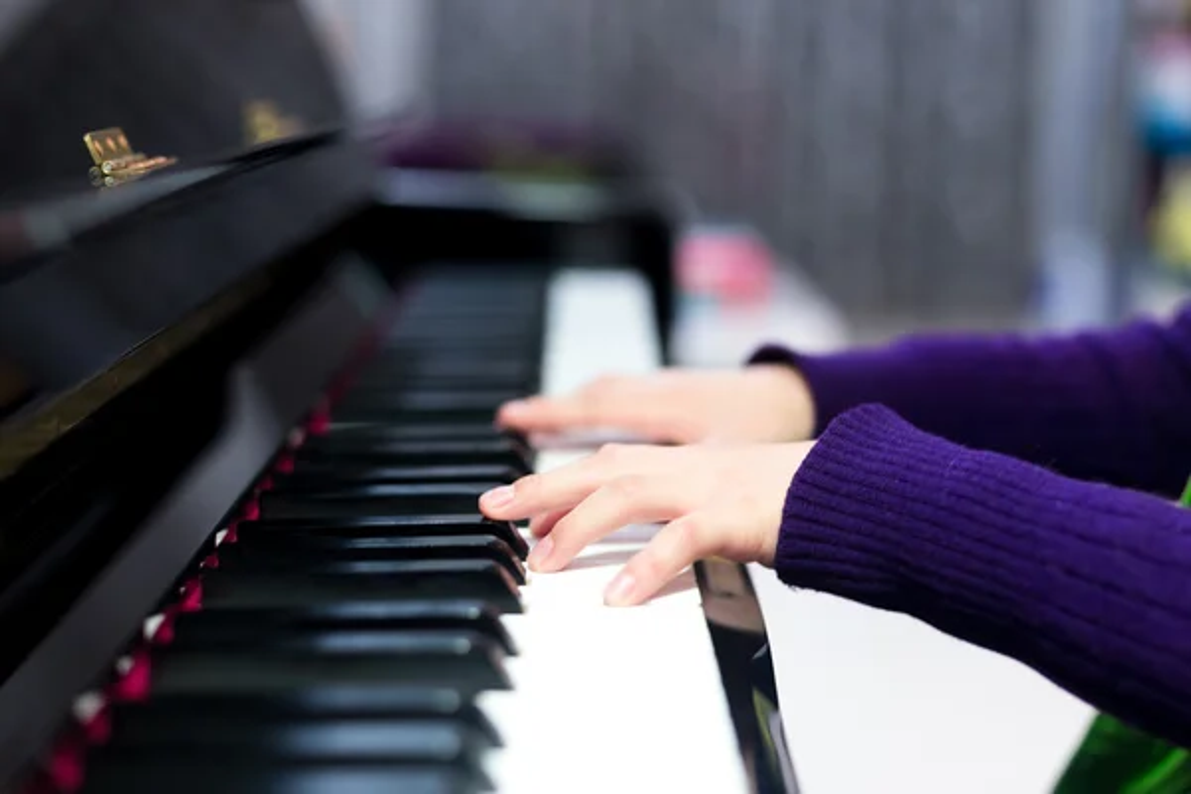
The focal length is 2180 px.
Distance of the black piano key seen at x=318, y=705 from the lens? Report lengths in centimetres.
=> 53.7 centimetres
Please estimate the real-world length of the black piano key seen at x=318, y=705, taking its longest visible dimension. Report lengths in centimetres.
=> 9.3 centimetres
